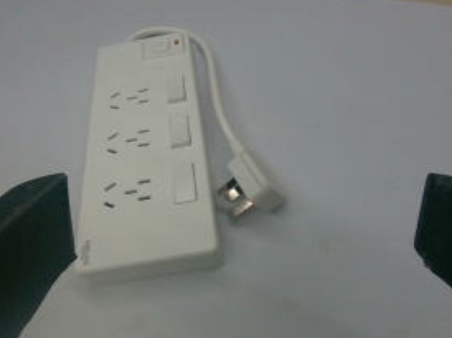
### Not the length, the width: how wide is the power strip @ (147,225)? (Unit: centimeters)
8.4 centimeters.

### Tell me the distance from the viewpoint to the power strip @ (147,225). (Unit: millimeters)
218 millimeters.

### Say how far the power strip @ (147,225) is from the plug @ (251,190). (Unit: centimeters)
6.6 centimeters.

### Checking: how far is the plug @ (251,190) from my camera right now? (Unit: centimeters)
21.4 centimeters.

